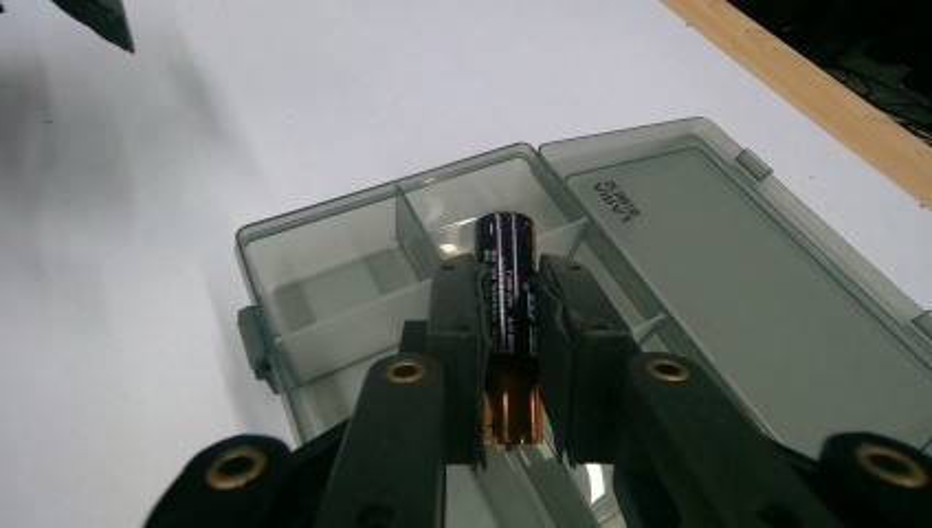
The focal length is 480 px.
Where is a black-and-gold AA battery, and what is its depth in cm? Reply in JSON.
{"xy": [506, 247], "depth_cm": 11.0}
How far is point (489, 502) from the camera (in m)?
0.17
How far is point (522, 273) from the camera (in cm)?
10.7
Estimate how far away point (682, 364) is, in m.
0.07
